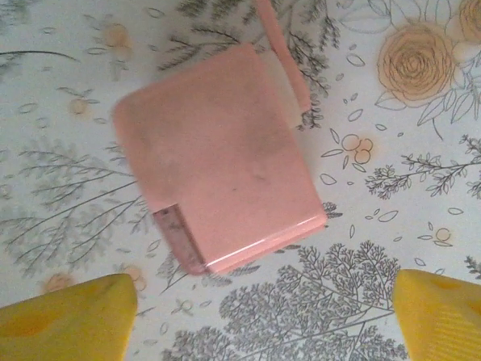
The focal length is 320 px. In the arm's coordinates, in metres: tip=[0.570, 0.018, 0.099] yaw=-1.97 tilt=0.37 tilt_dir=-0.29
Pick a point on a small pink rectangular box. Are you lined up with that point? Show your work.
Small pink rectangular box: at (219, 159)
Spot straight below the gripper: (266, 253)
Gap right in the picture ≈ -0.017 m
Gap up in the picture ≈ 0.036 m
Picture right, in the arm's axes = (cos(yaw), sin(yaw)) = (cos(-1.97), sin(-1.97)) = (-0.389, -0.921)
Picture up, in the arm's axes = (-sin(yaw), cos(yaw)) = (0.921, -0.389)
Move = gap right × picture right + gap up × picture up = -0.017 × (-0.389, -0.921) + 0.036 × (0.921, -0.389) = (0.040, 0.002) m
New position = tip + move = (0.570, 0.018) + (0.040, 0.002) = (0.610, 0.020) m
Length of the move = √(0.040² + 0.002²) = 0.040 m
Lined up (within 0.02 m)? 0.040 ≥ 0.02, so no
